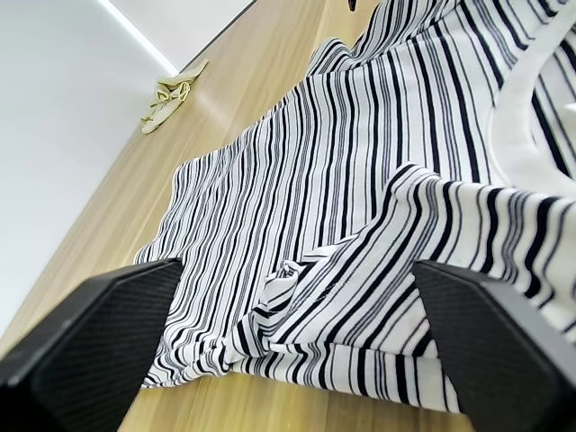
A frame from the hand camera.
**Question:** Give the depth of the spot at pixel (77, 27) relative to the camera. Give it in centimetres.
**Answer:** 69.6

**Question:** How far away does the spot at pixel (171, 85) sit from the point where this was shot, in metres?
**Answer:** 0.724

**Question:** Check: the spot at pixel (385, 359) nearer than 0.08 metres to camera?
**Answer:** no

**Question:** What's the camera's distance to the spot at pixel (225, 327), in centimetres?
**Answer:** 19.2

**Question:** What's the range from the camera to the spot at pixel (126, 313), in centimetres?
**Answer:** 6.7

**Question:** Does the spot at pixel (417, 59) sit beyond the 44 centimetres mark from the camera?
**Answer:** no

